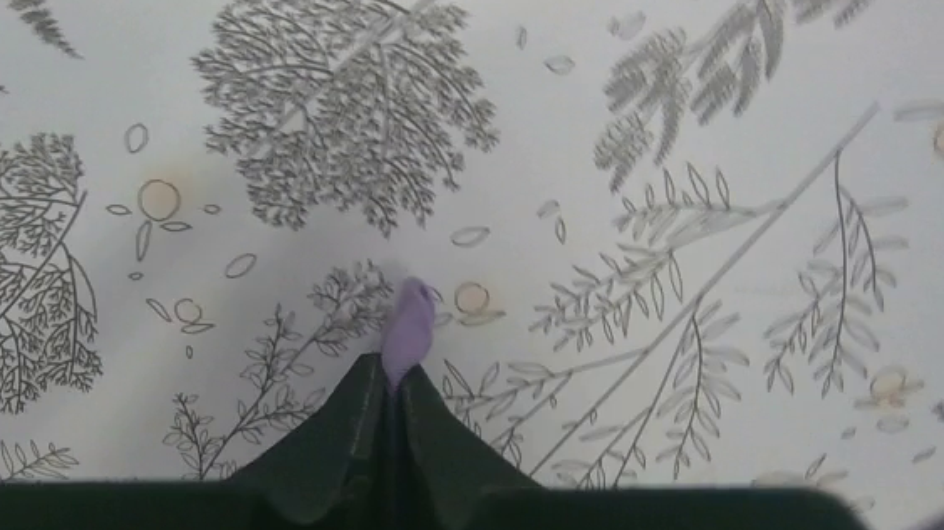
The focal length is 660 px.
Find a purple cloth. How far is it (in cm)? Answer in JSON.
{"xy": [409, 327], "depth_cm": 14.6}
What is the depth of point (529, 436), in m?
0.156
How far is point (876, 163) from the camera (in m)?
0.139
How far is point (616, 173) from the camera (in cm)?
14.1
